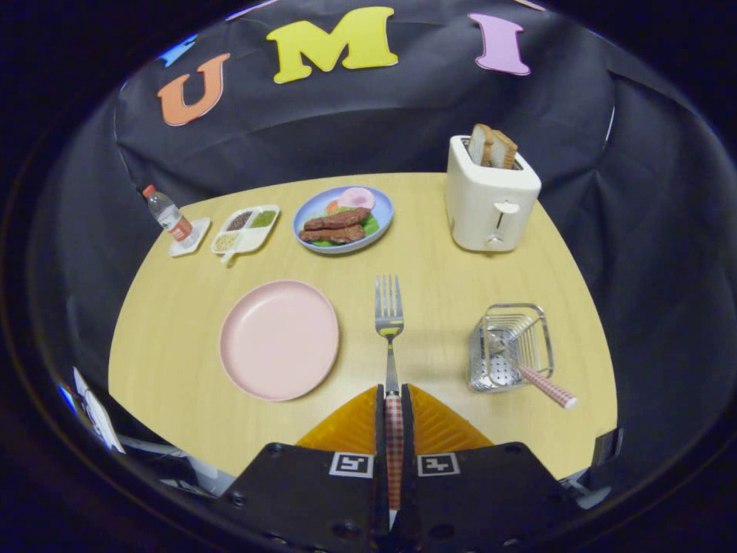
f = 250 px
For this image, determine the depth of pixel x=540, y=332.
30.4 centimeters
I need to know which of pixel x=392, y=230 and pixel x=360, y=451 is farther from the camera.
pixel x=392, y=230
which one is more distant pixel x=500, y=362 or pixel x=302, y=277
pixel x=302, y=277
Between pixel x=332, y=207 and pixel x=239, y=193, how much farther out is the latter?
14.3 centimeters
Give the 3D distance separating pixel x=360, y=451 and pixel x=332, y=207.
52.3 centimeters
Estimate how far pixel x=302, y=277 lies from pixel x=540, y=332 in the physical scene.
41.6 centimeters
